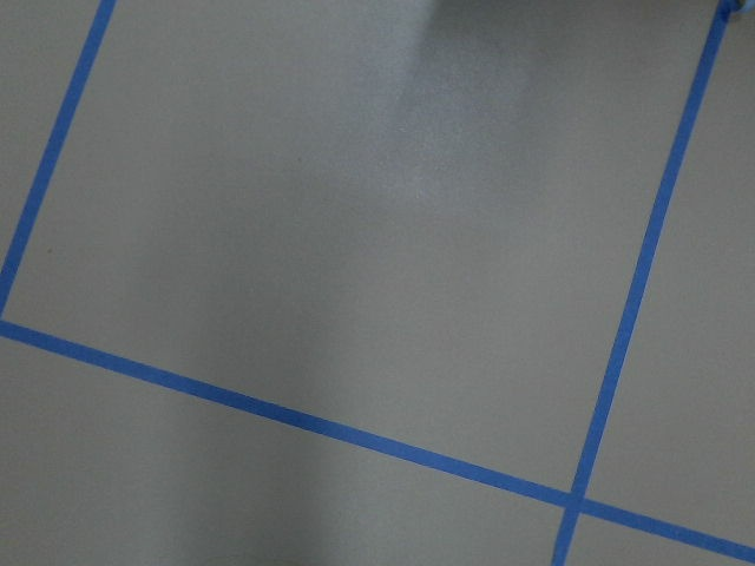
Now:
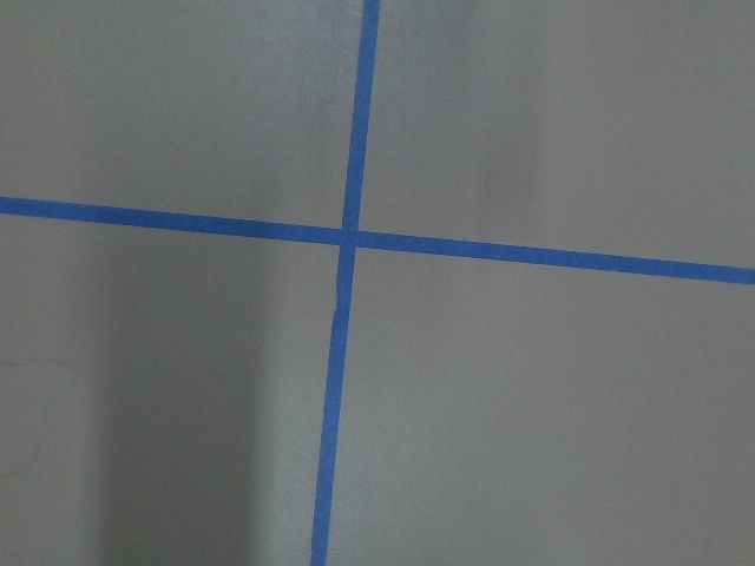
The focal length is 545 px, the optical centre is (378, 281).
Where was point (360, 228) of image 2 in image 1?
[586, 496]
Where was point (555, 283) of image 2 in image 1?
out of view
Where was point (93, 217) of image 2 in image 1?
[356, 441]
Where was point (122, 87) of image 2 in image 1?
[405, 331]
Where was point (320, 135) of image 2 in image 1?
[567, 406]
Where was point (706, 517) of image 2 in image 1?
out of view
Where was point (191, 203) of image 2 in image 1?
[443, 445]
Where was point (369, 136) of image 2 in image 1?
[610, 415]
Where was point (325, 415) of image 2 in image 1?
out of view
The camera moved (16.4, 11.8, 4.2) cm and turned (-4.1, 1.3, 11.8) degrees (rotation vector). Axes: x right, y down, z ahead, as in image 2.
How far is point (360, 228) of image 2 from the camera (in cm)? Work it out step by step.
In image 1: (586, 496)
Lens distortion: small
Without the rotation = (586, 496) rotated by (4.1, -1.3, -11.8) degrees = (602, 407)
Parallax in x = 602 − 360 = 242 px
Pixels from centre = 602 − 378 = 224 px
Depth = (focal length × move right − pixels from centre × move ahead) ÷ parallax = (545 × 16.4 − 224 × 4.2) ÷ 242 = (8938 − 940.8) ÷ 242 = 7997.2 ÷ 242 = 33.0 cm
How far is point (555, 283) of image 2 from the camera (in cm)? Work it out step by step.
In image 1: out of view, so can't triangulate
Depth ≈ 33.7 cm
